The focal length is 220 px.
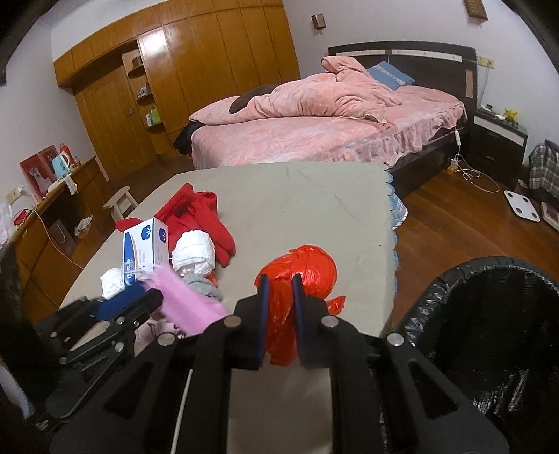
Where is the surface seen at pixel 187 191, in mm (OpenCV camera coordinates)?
(-121, -49, 258)

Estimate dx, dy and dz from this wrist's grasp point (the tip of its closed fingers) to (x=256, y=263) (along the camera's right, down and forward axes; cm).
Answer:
(-3.0, 0.5, 12.6)

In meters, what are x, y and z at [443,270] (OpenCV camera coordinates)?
(0.663, 0.167, 0.676)

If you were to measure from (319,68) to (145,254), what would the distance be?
338.2 cm

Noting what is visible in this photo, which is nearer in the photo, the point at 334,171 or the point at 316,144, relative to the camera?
the point at 334,171

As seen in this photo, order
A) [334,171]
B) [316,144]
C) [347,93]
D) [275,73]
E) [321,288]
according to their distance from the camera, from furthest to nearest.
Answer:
1. [275,73]
2. [347,93]
3. [316,144]
4. [334,171]
5. [321,288]

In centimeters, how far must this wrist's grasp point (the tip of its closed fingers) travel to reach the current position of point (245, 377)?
10.2

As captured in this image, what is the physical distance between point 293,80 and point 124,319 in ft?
12.403

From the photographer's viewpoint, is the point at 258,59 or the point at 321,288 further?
the point at 258,59

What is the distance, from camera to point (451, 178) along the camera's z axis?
1.076 m

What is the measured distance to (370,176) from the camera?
35.3cm

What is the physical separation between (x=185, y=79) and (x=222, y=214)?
2.988 metres

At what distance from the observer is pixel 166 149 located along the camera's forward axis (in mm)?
2777

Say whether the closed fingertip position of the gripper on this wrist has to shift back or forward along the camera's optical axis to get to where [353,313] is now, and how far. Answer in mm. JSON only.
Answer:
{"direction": "forward", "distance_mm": 52}

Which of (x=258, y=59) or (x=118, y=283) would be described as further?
(x=258, y=59)

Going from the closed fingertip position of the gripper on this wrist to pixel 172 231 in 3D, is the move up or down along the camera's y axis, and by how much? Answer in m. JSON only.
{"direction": "up", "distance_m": 0.034}

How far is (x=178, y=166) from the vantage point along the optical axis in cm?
239.5

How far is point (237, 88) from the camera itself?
2632mm

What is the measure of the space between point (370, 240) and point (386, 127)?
77.0cm

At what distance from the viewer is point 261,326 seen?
80 mm

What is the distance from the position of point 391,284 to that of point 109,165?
12.915ft

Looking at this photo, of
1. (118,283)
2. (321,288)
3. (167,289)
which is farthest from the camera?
(118,283)

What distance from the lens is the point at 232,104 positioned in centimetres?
125.8

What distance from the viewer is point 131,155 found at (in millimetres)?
2717

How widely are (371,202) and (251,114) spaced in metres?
1.070

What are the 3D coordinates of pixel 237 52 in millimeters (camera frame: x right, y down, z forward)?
(-631, -2563, 2283)

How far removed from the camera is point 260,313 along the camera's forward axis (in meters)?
0.087
